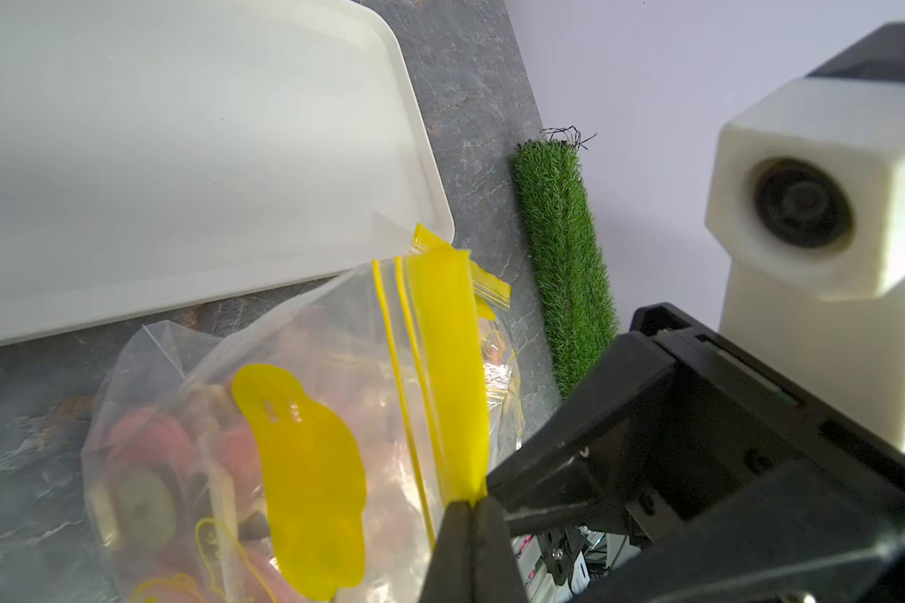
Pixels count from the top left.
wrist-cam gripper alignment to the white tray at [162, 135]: 7 inches to the left, then 2 inches up
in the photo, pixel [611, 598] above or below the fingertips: below
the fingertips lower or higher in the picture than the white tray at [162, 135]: lower
